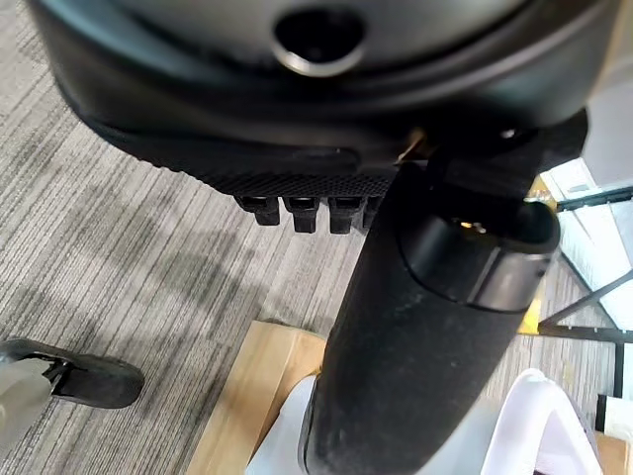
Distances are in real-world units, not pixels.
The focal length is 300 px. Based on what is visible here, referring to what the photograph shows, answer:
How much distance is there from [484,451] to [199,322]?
44.7cm

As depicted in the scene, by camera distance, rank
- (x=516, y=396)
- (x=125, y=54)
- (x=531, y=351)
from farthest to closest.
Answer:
(x=531, y=351), (x=516, y=396), (x=125, y=54)

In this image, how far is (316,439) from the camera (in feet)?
0.28

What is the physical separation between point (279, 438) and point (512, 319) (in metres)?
0.38

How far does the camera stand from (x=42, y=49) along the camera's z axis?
1.420 ft

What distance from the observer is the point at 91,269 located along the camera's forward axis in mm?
438

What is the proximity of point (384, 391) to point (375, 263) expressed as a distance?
3.1 centimetres

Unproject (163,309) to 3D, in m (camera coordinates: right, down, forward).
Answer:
(-0.268, 0.095, 0.477)

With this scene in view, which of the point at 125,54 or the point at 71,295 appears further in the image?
the point at 71,295

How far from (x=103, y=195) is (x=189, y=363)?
0.30m

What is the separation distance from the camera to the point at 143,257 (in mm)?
471

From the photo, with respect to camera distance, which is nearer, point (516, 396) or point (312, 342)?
point (516, 396)

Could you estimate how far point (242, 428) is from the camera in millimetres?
426

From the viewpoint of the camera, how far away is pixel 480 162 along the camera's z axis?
0.06 metres

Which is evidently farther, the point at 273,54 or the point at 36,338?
the point at 36,338

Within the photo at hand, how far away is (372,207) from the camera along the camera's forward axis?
137mm

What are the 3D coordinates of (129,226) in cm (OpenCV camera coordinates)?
(-31.7, -3.8, 46.6)

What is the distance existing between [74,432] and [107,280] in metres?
0.22

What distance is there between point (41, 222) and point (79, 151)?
118 millimetres

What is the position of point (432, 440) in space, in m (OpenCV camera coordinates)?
(0.026, 0.048, 0.075)

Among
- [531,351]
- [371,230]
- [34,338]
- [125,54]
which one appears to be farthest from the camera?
[531,351]

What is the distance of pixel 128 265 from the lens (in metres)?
0.46

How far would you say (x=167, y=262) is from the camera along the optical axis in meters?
0.49
